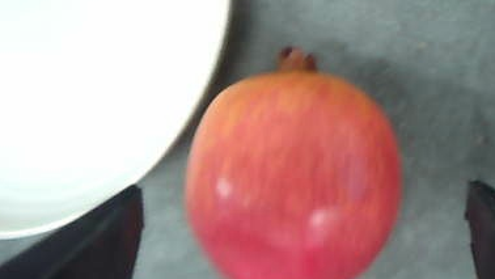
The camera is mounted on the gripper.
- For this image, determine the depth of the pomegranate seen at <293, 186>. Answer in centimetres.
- 17.9 cm
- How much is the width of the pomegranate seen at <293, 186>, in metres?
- 0.074 m
